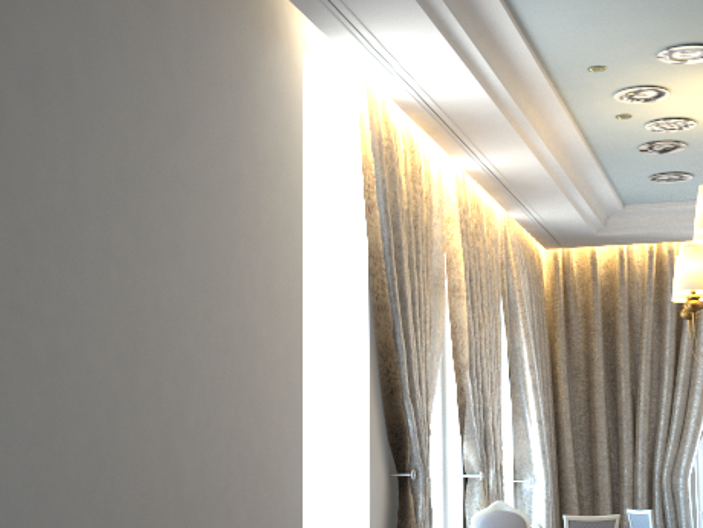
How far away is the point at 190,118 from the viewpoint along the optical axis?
22.3 feet

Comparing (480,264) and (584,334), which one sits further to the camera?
(584,334)

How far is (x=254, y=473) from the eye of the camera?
7.34 metres

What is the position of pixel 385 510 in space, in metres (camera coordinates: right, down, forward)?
(0.25, 1.77, 9.70)

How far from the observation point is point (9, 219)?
16.9ft

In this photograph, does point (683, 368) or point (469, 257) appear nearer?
point (469, 257)

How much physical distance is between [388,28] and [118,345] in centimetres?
306

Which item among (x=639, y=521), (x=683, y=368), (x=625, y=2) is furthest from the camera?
(x=683, y=368)

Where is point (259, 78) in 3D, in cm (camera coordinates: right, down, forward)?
(-52, -105, 773)

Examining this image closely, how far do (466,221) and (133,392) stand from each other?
6456mm

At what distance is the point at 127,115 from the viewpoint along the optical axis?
20.1 ft

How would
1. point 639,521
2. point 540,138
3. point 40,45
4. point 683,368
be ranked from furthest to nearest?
point 683,368 > point 639,521 > point 540,138 > point 40,45

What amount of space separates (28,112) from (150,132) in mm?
1079

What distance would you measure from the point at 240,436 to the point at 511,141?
446 cm

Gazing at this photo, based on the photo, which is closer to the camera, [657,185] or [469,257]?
[469,257]

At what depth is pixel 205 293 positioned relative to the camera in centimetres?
685

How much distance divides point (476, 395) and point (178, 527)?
589 centimetres

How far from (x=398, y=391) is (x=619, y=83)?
284 centimetres

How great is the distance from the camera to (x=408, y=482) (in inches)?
387

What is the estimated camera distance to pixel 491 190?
12.6m

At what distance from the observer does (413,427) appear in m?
9.72

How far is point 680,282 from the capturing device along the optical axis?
10.0 m

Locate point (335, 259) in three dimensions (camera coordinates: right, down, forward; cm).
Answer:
(-11, -3, 968)
